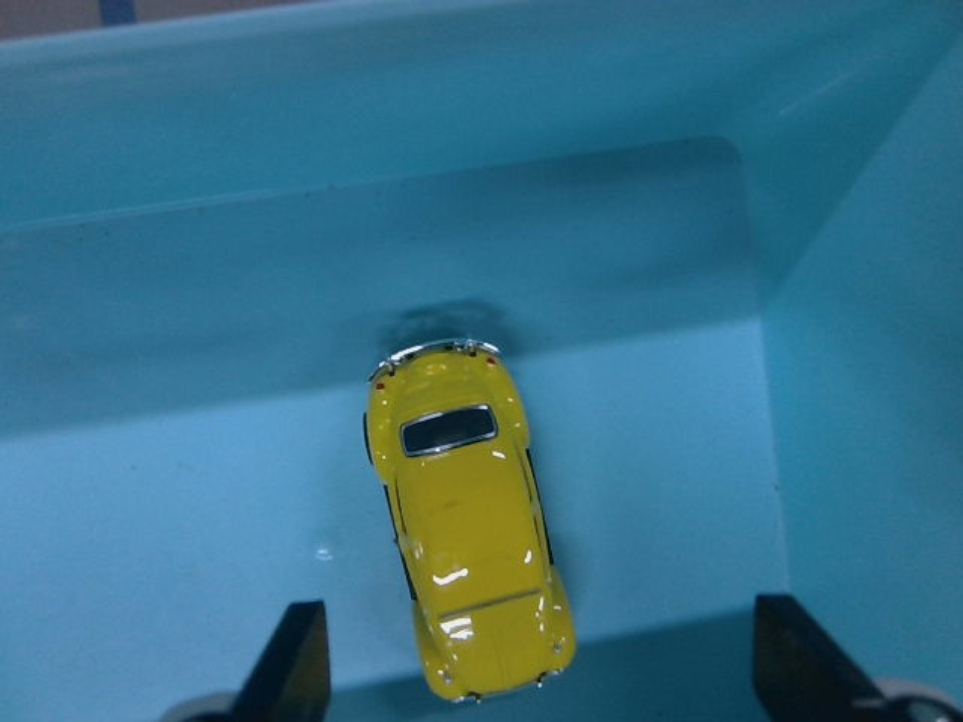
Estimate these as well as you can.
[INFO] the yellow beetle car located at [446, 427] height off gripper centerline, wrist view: 36 mm up
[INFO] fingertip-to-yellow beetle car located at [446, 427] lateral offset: 22 mm to the left
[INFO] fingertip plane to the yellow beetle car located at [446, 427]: 36 mm
